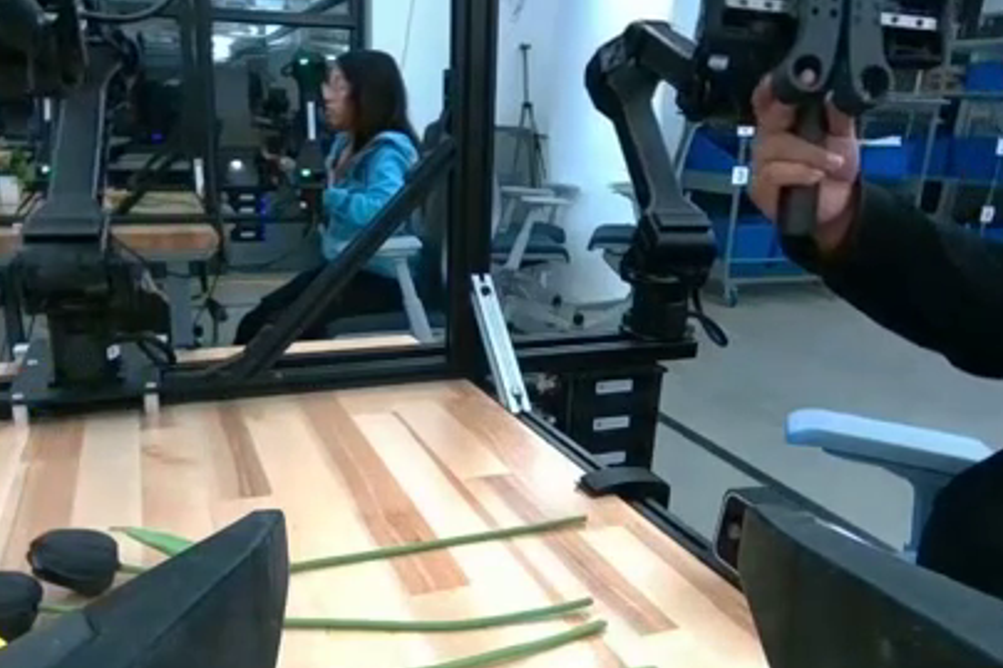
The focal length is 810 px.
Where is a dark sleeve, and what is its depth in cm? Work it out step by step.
Location: (994, 301)
Endpoints: (957, 366), (977, 231)
Apparent size = √((977 − 957)² + (366 − 231)²) = 136 px
Actual size ≈ 10.0 cm
Depth = focal length × actual size ÷ apparent size = 810 × 10.0 ÷ 136 = 59.6 cm
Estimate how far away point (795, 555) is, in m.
0.092
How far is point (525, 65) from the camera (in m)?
4.074
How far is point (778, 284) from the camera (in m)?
5.204
